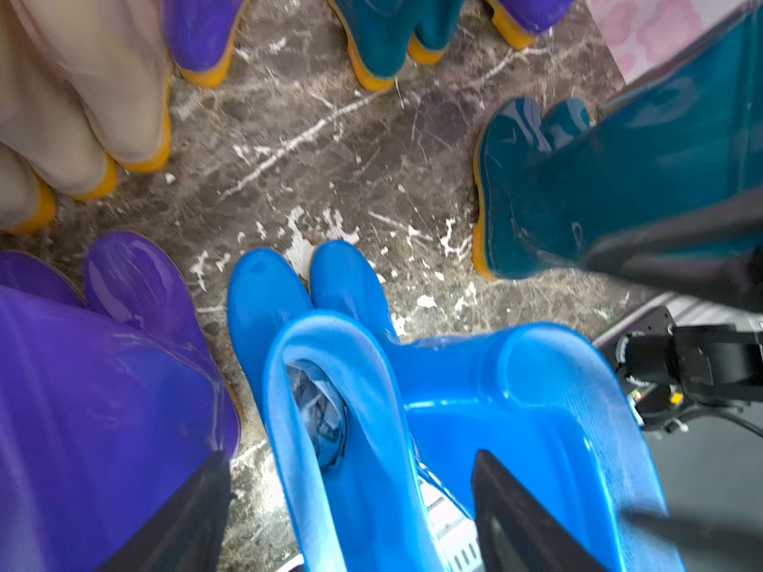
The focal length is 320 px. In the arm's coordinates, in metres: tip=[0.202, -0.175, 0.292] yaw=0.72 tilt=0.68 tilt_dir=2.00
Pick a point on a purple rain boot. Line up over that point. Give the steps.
Purple rain boot: pixel (199, 22)
Where the gripper would land: (293, 377)
Offset right in the picture: about -0.107 m
Offset up in the picture: about 0.336 m
Picture right, in the arm's axes = (cos(yaw), sin(yaw)) = (cos(0.72), sin(0.72)) = (0.752, 0.659)
Picture up, in the arm's axes = (-sin(yaw), cos(yaw)) = (-0.659, 0.752)
Move = offset right * picture right + offset up * picture up = -0.107 * (0.752, 0.659) + 0.336 * (-0.659, 0.752) = (-0.302, 0.182) m
Goal = tip + move = (0.202, -0.175) + (-0.302, 0.182) = (-0.100, 0.007) m
Length of the move = sqrt((-0.302)^2 + 0.182^2) = 0.353 m
Lined up before moving (within 0.02 m)? 0.353 >= 0.02, so no
